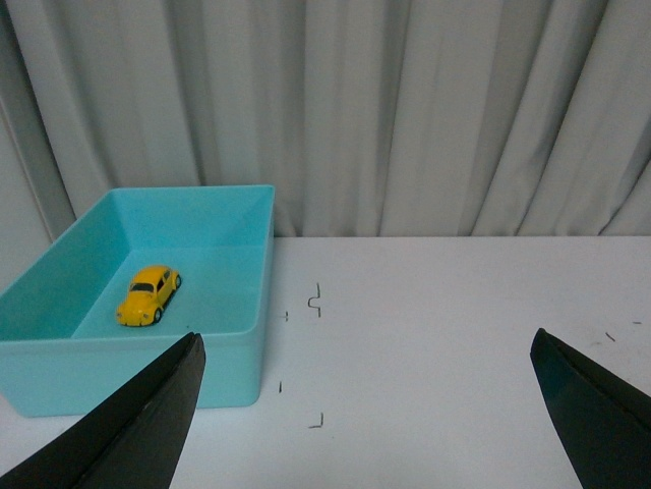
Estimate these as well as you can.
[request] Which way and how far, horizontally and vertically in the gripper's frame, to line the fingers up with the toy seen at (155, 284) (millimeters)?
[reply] left: 206 millimeters; down: 201 millimeters
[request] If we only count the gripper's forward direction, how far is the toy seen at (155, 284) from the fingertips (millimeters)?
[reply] roughly 312 millimeters
